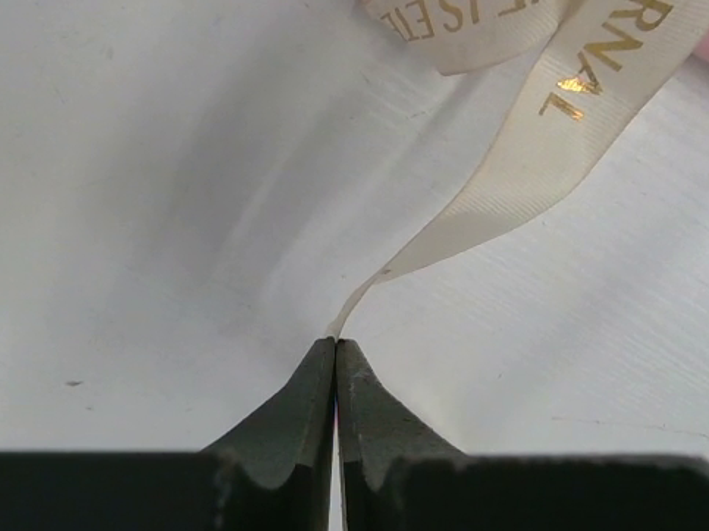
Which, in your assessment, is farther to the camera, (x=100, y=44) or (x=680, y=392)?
(x=680, y=392)

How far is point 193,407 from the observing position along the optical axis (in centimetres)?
23.3

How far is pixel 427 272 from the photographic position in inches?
7.80

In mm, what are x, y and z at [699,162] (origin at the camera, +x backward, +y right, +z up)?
(-176, 104, 31)

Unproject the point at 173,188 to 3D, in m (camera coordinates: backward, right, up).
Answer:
(-0.190, -0.060, 0.025)

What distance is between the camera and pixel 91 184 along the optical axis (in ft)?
0.623

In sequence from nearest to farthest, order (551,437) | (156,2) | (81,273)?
(156,2) < (81,273) < (551,437)

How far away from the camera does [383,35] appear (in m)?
0.165

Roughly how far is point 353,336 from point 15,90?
0.136m

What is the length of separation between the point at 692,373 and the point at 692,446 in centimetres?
3.8

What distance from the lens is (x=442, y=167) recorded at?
7.11 inches

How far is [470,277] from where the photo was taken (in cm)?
19.9

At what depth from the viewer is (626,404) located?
220 mm

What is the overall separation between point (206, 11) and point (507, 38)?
0.284 feet

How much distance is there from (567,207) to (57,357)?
198mm

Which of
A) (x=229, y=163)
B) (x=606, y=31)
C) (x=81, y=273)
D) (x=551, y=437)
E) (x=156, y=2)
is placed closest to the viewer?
(x=606, y=31)

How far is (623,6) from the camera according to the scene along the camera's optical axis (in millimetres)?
117

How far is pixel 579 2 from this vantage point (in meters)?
0.120

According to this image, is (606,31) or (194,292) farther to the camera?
(194,292)

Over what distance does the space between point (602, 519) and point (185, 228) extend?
0.598 feet

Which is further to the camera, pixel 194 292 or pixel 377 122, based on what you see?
pixel 194 292

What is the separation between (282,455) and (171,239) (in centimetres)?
14.0

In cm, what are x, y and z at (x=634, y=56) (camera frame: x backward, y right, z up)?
(-12.1, 5.8, 4.3)
